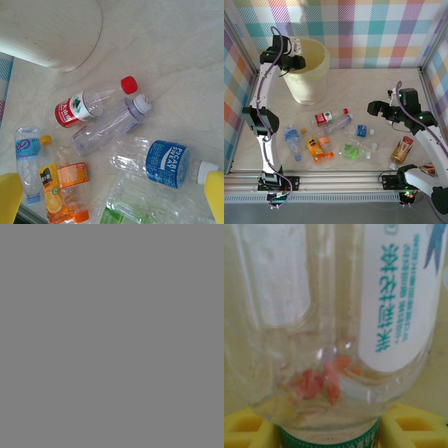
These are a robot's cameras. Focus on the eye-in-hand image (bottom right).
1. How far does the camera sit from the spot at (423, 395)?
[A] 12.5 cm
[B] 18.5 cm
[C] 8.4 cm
B
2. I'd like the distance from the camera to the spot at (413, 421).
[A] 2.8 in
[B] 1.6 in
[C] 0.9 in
A
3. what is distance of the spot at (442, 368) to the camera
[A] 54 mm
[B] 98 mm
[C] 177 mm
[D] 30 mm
C
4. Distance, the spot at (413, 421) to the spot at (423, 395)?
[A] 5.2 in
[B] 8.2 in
A
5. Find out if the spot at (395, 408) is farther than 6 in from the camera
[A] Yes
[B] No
B
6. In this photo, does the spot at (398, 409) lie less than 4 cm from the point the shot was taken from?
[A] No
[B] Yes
A
